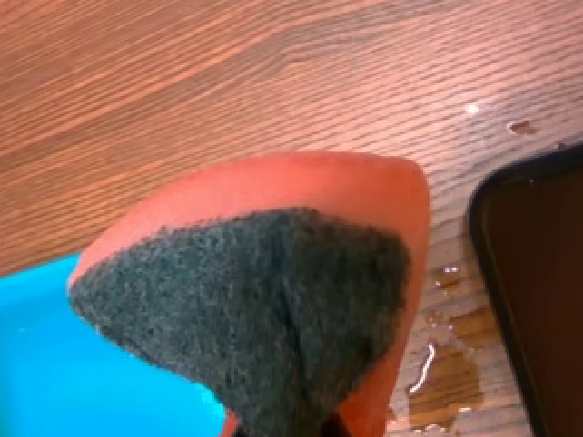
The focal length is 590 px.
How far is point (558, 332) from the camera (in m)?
0.290
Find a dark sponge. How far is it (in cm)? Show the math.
Position in the image: (255, 300)
Edge pixels: (177, 229), (363, 374)
Apparent size = √((363 - 177)² + (374 - 229)²) = 236 px
Actual size ≈ 3.4 cm
Depth = focal length × actual size / apparent size = 590 × 3.4 / 236 = 8.5 cm
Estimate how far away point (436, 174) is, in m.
0.307
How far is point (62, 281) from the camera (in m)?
0.360
